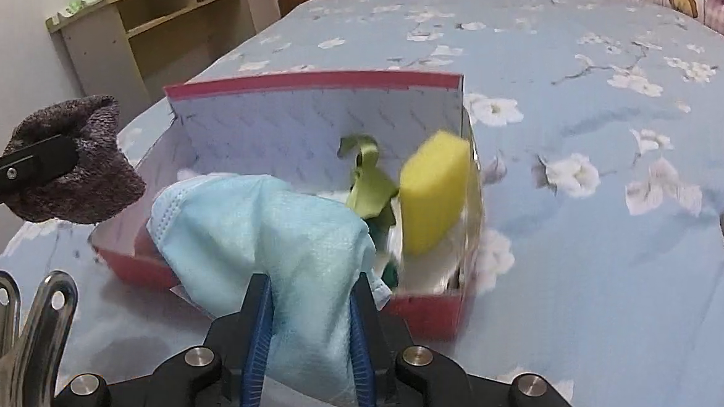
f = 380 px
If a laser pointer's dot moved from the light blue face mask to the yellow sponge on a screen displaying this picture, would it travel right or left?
right
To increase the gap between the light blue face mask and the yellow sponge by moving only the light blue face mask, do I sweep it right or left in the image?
left
